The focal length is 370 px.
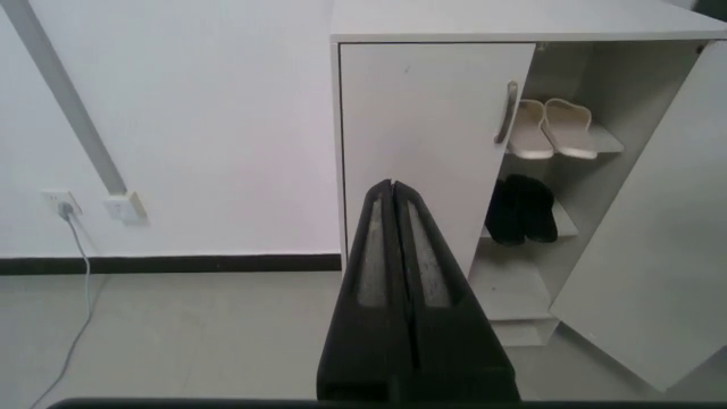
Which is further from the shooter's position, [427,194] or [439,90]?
[427,194]

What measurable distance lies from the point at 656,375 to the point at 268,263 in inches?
36.70

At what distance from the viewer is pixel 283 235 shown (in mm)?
1031

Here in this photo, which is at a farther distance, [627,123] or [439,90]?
[627,123]

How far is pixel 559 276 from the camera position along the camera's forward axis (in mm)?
834

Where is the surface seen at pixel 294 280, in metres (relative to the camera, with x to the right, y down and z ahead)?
(-0.193, 0.206, 1.085)

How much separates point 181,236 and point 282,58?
58.3 cm

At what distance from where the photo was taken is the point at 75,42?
2.290ft

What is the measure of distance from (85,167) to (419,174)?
2.618 ft

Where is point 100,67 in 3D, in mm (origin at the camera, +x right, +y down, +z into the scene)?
(-510, -278, 727)

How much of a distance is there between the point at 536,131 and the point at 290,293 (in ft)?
2.462

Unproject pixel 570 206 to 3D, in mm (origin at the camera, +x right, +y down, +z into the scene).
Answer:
(451, -7, 799)

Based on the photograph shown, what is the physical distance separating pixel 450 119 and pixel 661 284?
0.490m

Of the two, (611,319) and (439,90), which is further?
(611,319)

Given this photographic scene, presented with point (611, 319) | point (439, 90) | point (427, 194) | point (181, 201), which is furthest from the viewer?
point (181, 201)

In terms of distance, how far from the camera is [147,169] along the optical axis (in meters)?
0.880

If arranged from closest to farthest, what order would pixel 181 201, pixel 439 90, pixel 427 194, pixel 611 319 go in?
pixel 439 90 → pixel 427 194 → pixel 611 319 → pixel 181 201

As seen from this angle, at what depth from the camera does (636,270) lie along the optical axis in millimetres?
665

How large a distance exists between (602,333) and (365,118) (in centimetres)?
68.8

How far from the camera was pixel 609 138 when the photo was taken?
0.660 metres

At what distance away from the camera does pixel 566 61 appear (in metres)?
0.743

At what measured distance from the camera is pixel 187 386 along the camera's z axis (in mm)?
876

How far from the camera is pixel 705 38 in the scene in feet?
1.498
